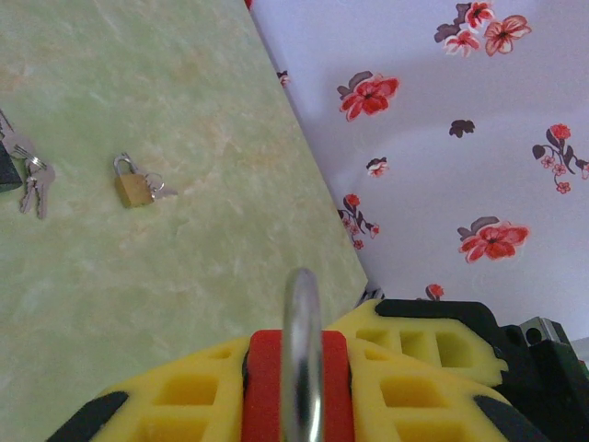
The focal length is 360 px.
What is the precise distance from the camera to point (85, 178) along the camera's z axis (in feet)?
0.84

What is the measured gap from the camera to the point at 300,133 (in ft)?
2.27

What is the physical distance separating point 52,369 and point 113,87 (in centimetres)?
23.3

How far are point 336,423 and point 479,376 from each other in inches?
2.32

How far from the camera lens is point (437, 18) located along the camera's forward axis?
2.075 ft

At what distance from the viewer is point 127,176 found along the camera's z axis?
28.0 centimetres

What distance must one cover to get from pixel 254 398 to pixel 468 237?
2.317ft

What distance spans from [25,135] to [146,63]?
0.17 metres

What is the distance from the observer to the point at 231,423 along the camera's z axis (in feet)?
0.18

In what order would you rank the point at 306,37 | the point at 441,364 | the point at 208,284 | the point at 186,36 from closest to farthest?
the point at 441,364 → the point at 208,284 → the point at 186,36 → the point at 306,37

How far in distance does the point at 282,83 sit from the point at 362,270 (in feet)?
1.37

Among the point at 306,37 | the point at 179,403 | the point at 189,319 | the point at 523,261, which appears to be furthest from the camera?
the point at 306,37

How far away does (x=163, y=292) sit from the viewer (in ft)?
0.92

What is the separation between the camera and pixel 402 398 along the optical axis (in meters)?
0.07

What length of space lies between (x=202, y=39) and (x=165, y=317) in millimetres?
388

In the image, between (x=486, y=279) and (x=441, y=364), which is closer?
(x=441, y=364)

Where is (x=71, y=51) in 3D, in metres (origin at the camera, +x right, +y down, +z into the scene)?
(-0.180, -0.137, 0.289)

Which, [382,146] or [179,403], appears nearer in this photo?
[179,403]

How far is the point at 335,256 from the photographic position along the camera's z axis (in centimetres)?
61.3

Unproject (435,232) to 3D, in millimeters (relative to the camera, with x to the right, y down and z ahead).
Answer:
(276, 23, 706)

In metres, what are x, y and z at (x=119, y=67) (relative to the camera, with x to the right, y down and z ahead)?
(-0.161, -0.140, 0.329)

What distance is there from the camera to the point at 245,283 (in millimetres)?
373

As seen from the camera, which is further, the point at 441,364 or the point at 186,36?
the point at 186,36
